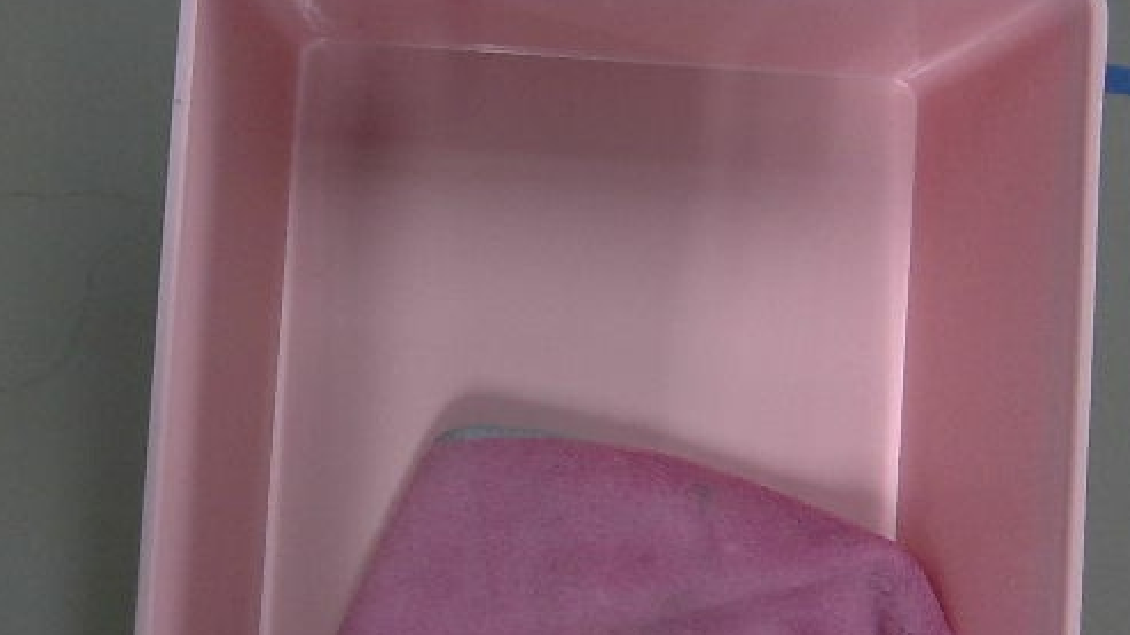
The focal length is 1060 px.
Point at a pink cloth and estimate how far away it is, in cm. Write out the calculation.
Position in the image: (558, 590)
Endpoints: (352, 609), (941, 611)
Apparent span = sqrt((941 - 352)**2 + (611 - 609)**2) = 589 px
True span ~ 19.3 cm
Depth = focal length * true span / apparent span = 1060 * 19.3 / 589 = 34.7 cm
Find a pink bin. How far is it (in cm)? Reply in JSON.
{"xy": [732, 202], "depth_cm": 37.9}
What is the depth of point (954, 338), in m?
0.347
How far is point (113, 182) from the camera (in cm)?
37.3
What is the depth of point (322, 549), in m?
0.371
